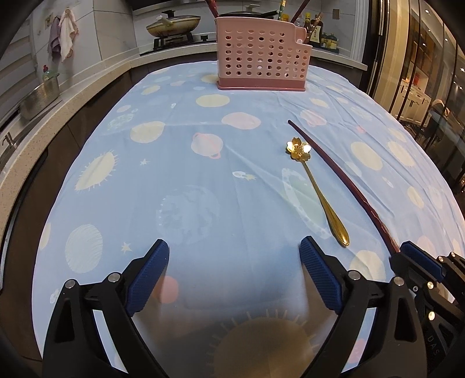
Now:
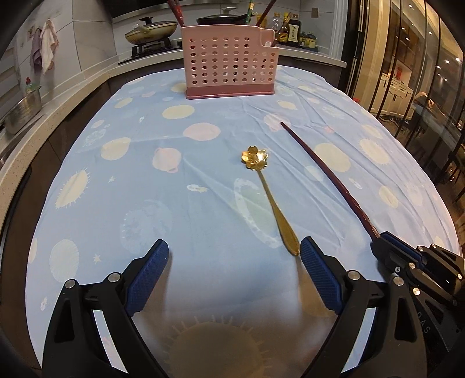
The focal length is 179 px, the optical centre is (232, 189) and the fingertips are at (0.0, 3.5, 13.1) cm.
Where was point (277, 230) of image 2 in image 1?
[326, 222]
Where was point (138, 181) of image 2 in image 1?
[176, 165]
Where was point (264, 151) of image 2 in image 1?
[306, 144]
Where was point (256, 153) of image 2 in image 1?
[300, 145]
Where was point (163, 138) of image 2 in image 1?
[201, 124]
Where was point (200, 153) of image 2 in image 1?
[243, 141]
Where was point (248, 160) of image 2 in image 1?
[293, 151]
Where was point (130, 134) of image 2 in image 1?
[162, 119]
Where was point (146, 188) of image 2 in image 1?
[186, 173]
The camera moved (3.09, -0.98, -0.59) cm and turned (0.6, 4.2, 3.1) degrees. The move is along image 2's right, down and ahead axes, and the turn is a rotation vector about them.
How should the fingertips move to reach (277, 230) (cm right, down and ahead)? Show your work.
Match in image 1: (326, 222)
Lens distortion: too large to triangulate
Depth ≈ 13.8 cm
Right of the camera = (x - centre x) · depth / focal length = (277 - 232) · 13.8 / 179 = 3.5 cm
Down from the camera = (y - centre y) · depth / focal length = (230 - 189) · 13.8 / 179 = 3.2 cm
Offset = (right, down, depth) - fingertips = (3.5, 3.2, 13.8) - (0.0, 3.5, 13.1) = (3.5, -0.3, 0.7) cm
Would closing now pinch that exact spot? maybe
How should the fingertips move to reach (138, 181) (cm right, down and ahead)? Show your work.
Match in image 1: (176, 165)
Lens distortion: too large to triangulate
Depth ≈ 16.8 cm
Right of the camera ≈ -9.8 cm
Down from the camera ≈ -0.8 cm
Offset = (right, down, depth) - fingertips = (-9.8, -0.8, 16.8) - (0.0, 3.5, 13.1) = (-9.8, -4.3, 3.7) cm
Would closing now pinch that exact spot? no
